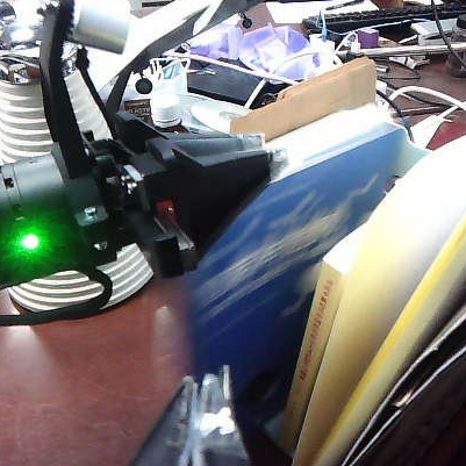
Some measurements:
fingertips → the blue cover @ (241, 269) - 24 centimeters
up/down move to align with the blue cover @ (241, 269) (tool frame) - down by 14 centimeters
